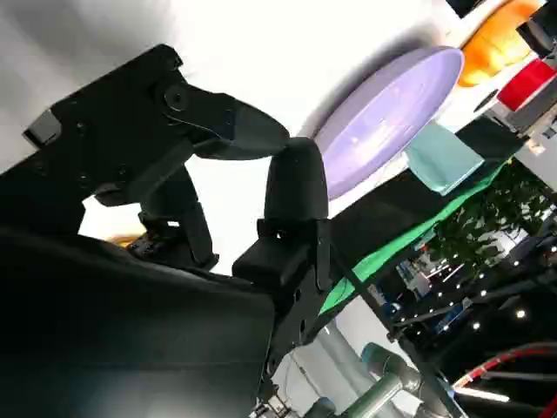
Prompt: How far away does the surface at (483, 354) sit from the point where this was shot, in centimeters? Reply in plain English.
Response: 452.0 centimetres or so.

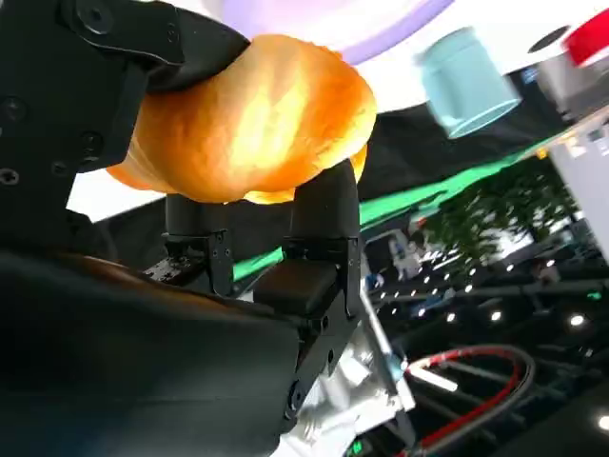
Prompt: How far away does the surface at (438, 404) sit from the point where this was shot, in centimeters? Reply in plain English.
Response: 437.8 centimetres or so.

